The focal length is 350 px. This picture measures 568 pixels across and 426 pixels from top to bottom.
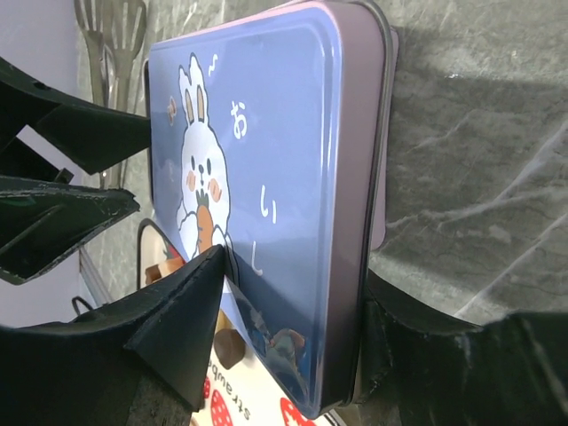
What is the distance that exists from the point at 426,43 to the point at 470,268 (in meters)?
0.101

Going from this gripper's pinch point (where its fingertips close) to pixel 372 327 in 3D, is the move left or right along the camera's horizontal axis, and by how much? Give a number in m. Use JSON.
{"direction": "right", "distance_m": 0.025}

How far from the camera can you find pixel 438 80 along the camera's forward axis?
152 millimetres

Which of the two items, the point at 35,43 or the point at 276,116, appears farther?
the point at 35,43

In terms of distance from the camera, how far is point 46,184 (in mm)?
174

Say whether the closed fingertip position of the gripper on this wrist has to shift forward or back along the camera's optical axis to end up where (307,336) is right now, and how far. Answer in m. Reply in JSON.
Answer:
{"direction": "back", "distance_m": 0.054}

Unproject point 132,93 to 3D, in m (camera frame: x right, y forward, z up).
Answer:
(-0.190, 0.416, 0.141)

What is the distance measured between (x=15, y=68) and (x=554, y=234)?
1.001 ft

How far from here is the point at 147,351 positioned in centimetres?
7.1

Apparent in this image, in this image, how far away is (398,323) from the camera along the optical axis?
0.069 m

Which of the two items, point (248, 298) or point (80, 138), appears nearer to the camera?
point (248, 298)

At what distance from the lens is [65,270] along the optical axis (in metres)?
0.762

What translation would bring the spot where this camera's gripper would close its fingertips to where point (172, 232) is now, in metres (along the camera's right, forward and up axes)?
(-0.066, 0.062, 0.006)

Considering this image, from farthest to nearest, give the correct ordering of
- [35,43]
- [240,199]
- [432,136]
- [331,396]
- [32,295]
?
[32,295], [35,43], [432,136], [240,199], [331,396]

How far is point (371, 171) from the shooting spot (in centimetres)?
8.1

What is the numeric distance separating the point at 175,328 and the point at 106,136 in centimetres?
19.5

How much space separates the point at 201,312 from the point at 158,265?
1.064 ft

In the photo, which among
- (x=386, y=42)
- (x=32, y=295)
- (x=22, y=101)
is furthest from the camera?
(x=32, y=295)

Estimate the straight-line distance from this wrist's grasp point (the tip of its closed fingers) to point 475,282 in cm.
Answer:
8.7

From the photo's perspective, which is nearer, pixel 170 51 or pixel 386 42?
pixel 386 42

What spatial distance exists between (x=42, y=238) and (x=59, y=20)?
572mm

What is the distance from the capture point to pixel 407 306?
83mm

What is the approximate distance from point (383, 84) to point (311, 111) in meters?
0.017

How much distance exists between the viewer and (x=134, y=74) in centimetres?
40.4

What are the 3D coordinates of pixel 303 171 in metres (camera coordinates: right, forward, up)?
(0.003, 0.086, 0.010)

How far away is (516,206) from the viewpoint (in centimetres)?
13.6

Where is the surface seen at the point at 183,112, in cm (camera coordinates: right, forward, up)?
(-5.0, 16.1, 4.6)
